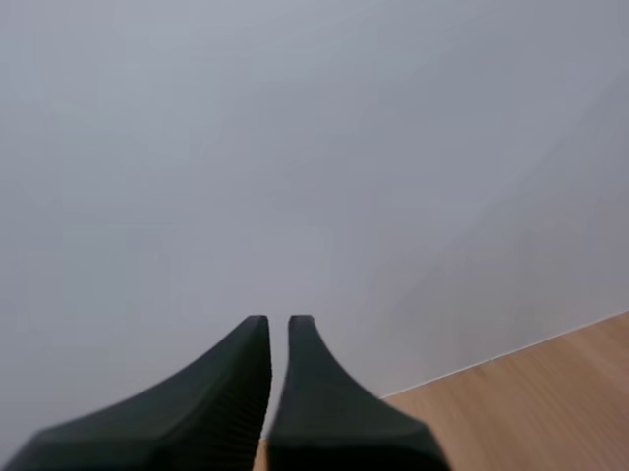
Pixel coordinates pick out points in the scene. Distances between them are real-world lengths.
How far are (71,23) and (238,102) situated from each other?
0.368 feet

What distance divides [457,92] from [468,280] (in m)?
0.212

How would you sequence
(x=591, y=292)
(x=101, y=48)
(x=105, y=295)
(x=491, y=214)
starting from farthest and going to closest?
(x=591, y=292) → (x=491, y=214) → (x=105, y=295) → (x=101, y=48)

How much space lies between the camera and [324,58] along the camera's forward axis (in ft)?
0.933

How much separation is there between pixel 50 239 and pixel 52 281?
4.1 cm

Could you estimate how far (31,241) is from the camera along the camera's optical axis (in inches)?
11.92

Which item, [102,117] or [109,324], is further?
[109,324]

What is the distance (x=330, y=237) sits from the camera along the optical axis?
0.363 m

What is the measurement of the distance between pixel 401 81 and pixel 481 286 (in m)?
0.258

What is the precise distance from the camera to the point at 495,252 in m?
0.420

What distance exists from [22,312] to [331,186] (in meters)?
0.292

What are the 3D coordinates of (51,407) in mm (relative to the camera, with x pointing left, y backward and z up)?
(279, -391, -179)

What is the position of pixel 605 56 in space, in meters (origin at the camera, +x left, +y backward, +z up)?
(-0.251, -0.334, 0.158)

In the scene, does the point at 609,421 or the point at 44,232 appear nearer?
the point at 44,232

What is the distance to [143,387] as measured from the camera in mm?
405

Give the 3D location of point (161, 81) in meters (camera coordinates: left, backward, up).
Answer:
(0.113, -0.268, 0.108)

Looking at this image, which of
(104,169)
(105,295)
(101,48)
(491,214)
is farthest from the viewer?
(491,214)

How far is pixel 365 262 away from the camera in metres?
0.387

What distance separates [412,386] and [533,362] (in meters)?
0.163

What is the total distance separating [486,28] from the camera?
300 mm

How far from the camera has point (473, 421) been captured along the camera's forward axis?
0.461 m

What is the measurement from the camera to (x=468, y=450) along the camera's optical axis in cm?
43.6

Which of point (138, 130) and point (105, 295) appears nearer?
point (138, 130)
